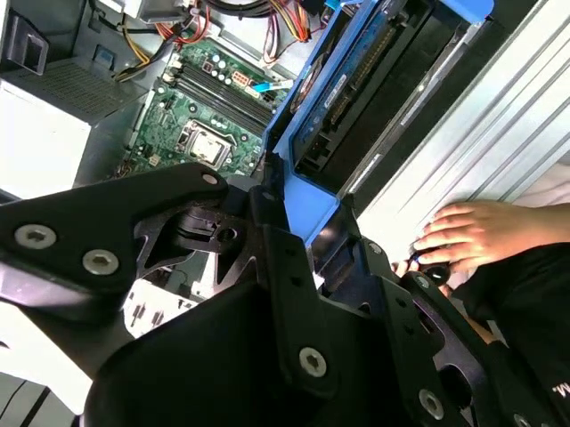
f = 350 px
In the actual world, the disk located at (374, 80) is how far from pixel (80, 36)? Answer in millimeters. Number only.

431

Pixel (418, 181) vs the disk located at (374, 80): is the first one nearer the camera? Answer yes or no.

no

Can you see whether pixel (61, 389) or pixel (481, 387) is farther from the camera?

pixel (481, 387)

